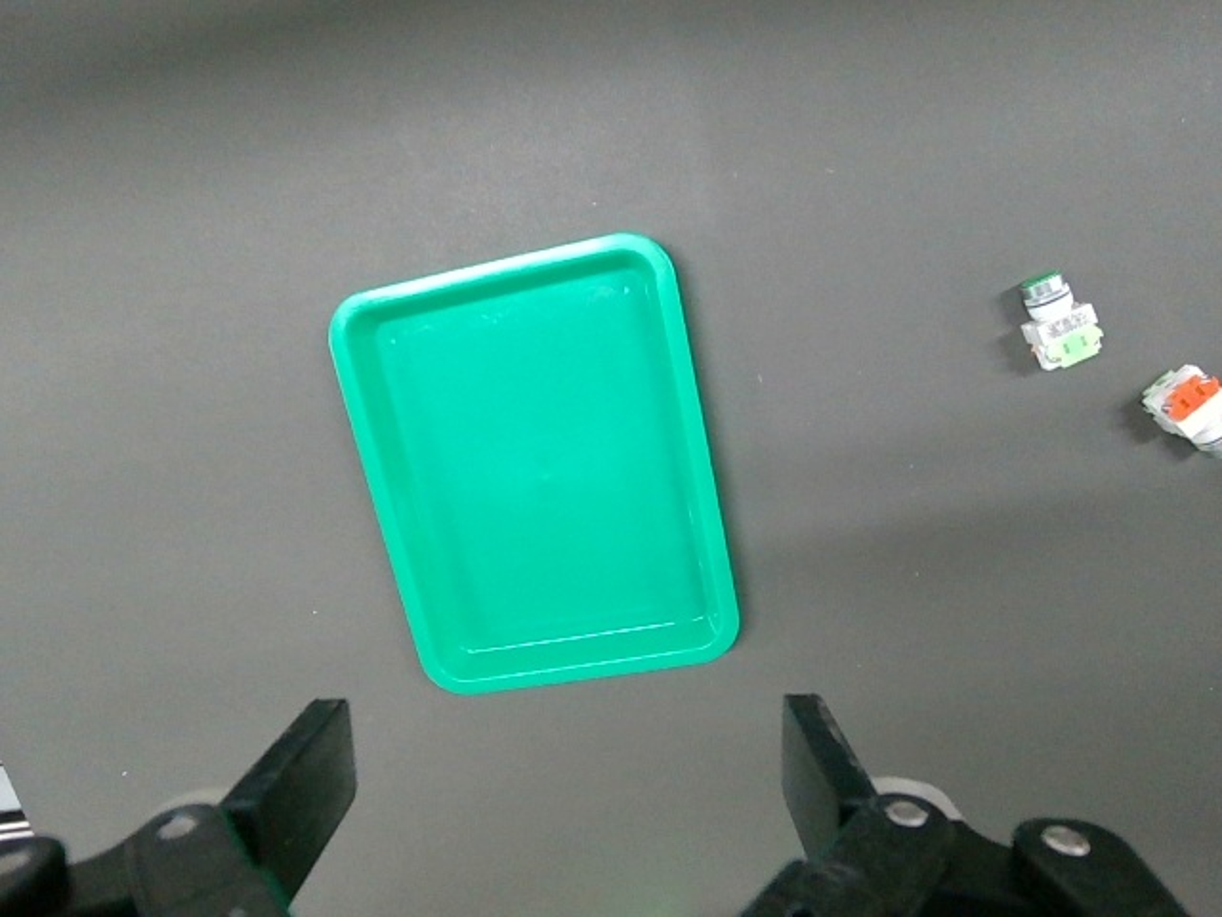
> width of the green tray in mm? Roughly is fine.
263
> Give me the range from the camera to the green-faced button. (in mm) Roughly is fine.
507
